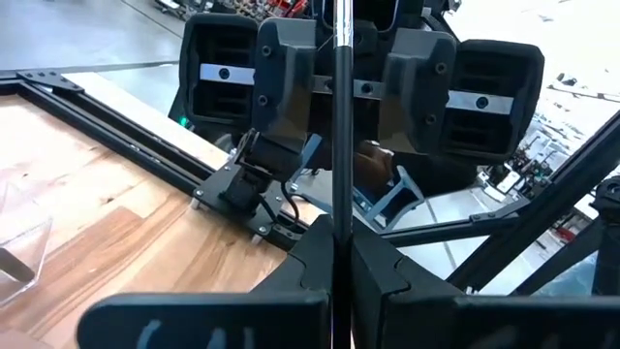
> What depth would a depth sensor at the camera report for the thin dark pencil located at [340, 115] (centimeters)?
About 9.6 centimeters.
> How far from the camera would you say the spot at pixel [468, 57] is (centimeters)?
About 16.3 centimeters.
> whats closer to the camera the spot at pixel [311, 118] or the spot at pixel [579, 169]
The spot at pixel [311, 118].
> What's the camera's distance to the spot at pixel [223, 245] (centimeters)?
About 43.2 centimeters.
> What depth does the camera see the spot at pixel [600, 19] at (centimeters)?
About 410.9 centimeters.
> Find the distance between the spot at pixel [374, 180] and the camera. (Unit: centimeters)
About 194.2 centimeters.
